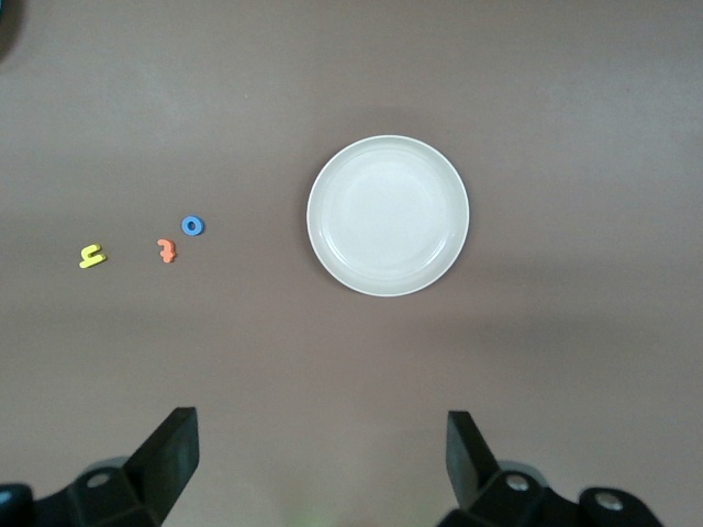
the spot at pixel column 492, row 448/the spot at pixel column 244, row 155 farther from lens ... The spot at pixel column 492, row 448.
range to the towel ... Towel not found.
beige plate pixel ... column 387, row 215
